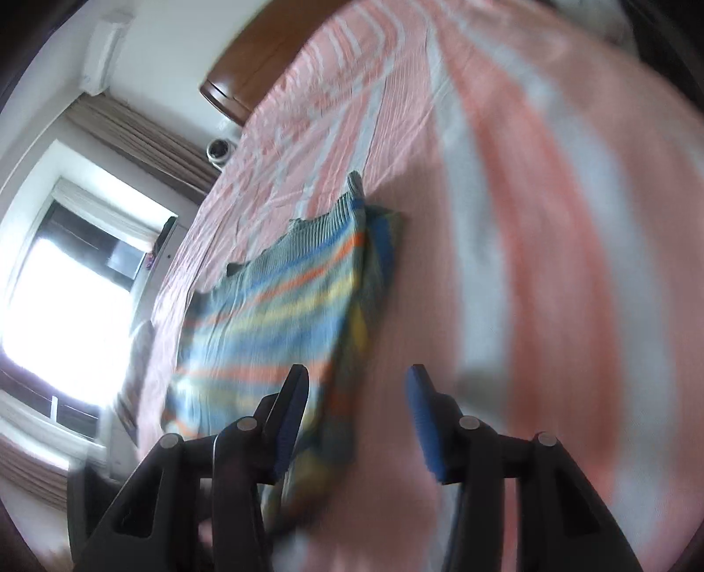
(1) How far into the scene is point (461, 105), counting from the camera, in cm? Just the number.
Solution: 16.1
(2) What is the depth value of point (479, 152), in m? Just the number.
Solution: 0.138
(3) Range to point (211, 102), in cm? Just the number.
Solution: 128.9
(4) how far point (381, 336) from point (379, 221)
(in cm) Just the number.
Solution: 7.7
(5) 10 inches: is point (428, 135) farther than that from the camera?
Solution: No
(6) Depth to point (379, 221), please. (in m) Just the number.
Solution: 0.173
